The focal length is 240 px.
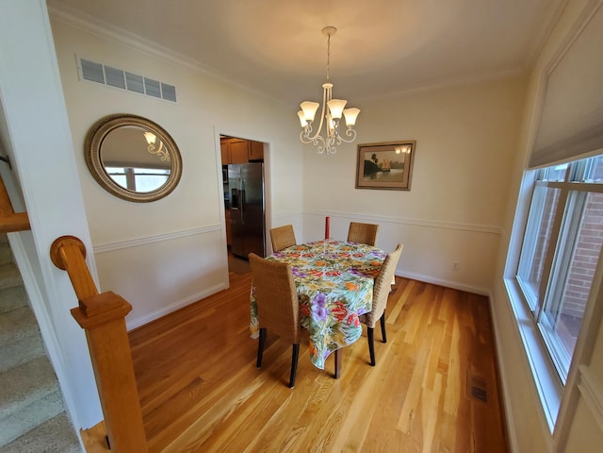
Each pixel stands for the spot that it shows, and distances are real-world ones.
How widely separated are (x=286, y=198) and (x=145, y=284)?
232 centimetres

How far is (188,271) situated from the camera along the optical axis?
2.74 metres

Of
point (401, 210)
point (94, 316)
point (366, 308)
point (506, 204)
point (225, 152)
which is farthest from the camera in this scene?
point (225, 152)

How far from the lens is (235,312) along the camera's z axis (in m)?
2.62

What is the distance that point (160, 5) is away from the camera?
5.41 feet

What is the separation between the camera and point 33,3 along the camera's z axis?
2.95 feet

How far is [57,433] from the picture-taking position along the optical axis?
2.97ft

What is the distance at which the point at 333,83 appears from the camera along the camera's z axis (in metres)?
2.93

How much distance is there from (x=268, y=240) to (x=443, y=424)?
115 inches

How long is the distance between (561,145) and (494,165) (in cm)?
163

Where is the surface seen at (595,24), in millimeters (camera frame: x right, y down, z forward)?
(1374, -943, 1112)

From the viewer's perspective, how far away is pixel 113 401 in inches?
28.7

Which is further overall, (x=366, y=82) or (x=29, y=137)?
(x=366, y=82)

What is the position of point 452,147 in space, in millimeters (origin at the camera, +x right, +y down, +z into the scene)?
(1860, -968, 2932)

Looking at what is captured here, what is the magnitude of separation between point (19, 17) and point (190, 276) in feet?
7.61

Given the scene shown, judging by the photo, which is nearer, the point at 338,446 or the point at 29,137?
the point at 29,137

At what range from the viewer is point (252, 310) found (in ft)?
6.04

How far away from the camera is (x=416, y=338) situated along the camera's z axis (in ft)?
7.27

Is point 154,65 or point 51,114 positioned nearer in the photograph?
point 51,114

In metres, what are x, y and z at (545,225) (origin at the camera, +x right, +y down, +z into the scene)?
(1.76, -0.01, 1.72)

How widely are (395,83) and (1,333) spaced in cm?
377

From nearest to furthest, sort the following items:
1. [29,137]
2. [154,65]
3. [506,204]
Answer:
1. [29,137]
2. [154,65]
3. [506,204]

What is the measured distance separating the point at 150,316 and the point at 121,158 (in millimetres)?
1550
